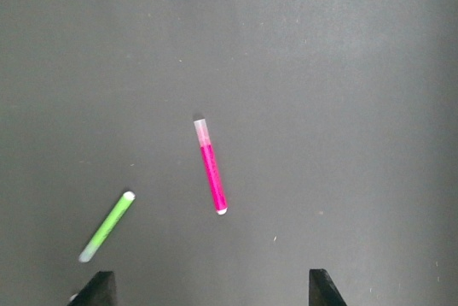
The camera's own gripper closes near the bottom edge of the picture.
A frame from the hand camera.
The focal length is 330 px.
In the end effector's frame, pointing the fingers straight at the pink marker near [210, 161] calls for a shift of 0.9 in left and 1.8 in up.
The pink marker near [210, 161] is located 11.7 in from the end effector's fingertips.
